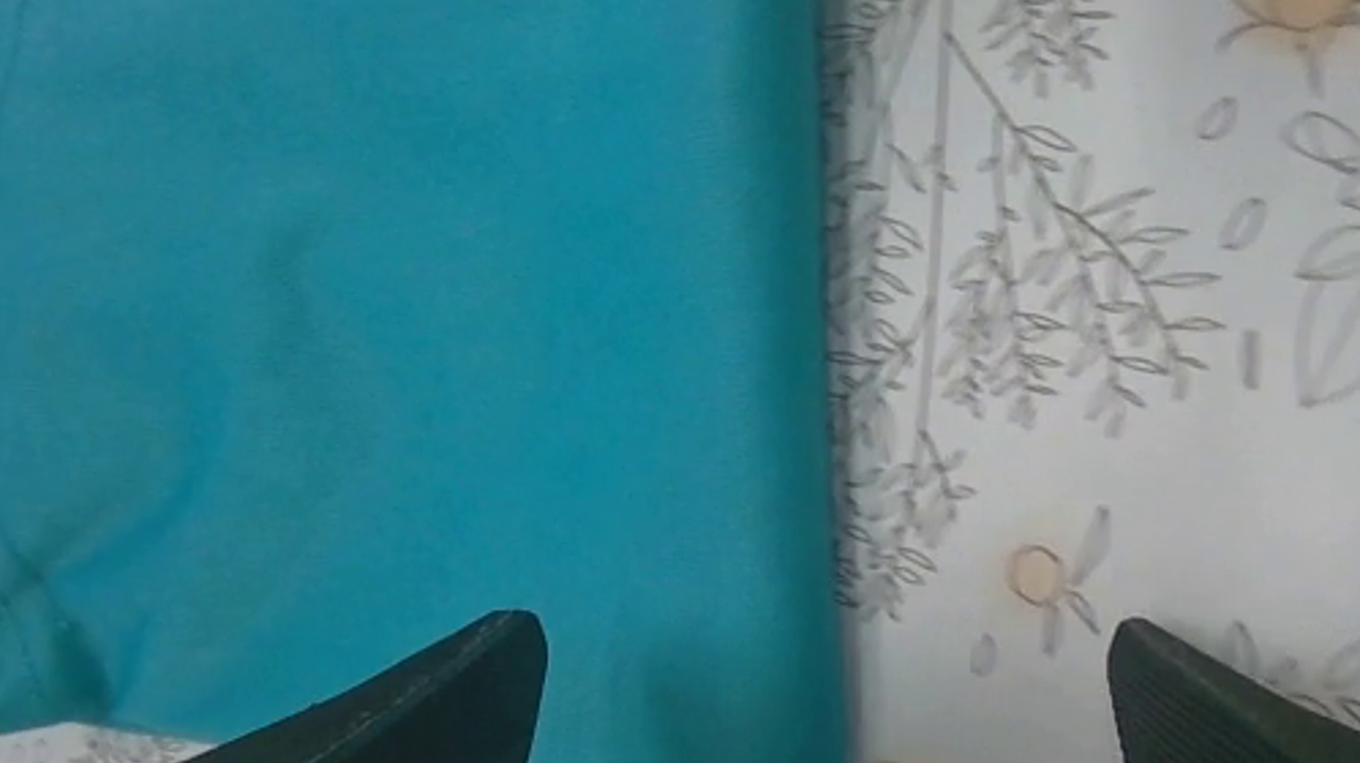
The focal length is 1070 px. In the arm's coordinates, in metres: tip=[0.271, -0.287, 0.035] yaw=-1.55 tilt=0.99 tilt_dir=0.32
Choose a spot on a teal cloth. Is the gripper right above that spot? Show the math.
Teal cloth: pixel (404, 309)
Spot straight below the gripper: (876, 628)
Error right in the image: about -0.087 m
Error up in the image: about 0.056 m
Image right, in the arm's axes = (cos(yaw), sin(yaw)) = (cos(-1.55), sin(-1.55)) = (0.021, -1.000)
Image up, in the arm's axes = (-sin(yaw), cos(yaw)) = (1.000, 0.021)
Move = error right * image right + error up * image up = -0.087 * (0.021, -1.000) + 0.056 * (1.000, 0.021) = (0.054, 0.088) m
Goal = tip + move = (0.271, -0.287) + (0.054, 0.088) = (0.325, -0.199) m
Length of the move = sqrt(0.054^2 + 0.088^2) = 0.103 m
Lined up (within 0.02 m)? 0.103 >= 0.02, so no
